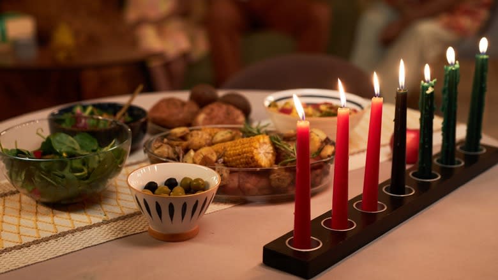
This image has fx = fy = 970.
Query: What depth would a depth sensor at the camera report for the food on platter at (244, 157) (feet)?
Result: 4.8 feet.
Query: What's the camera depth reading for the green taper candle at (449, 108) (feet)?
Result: 5.1 feet.
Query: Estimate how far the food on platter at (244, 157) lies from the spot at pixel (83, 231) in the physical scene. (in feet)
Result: 0.9 feet.
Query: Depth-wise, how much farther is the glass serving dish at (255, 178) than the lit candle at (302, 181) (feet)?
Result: 0.7 feet.
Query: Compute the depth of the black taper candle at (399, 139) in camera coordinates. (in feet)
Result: 4.6 feet.
